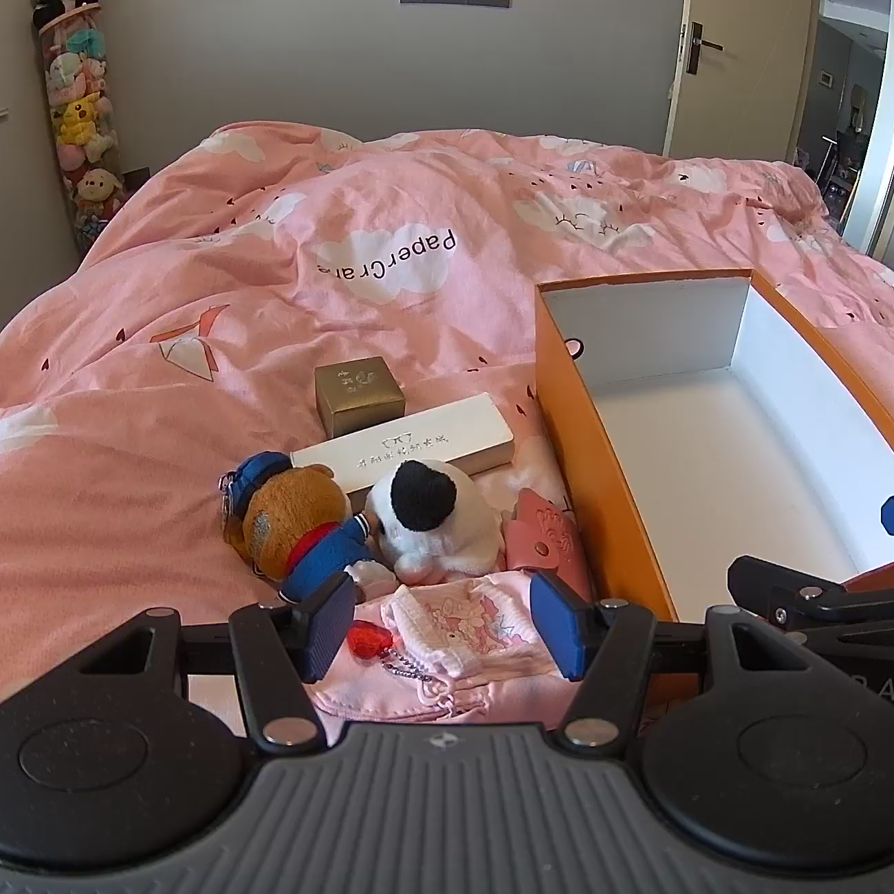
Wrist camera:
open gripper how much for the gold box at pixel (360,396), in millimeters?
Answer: 65 mm
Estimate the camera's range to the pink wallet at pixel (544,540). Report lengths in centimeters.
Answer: 31 cm
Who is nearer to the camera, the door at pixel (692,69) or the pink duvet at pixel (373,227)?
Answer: The pink duvet
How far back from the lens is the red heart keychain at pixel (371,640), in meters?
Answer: 0.19 m
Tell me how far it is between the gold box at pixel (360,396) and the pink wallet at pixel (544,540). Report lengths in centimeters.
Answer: 17 cm
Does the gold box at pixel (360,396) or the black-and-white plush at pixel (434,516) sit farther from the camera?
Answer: The gold box
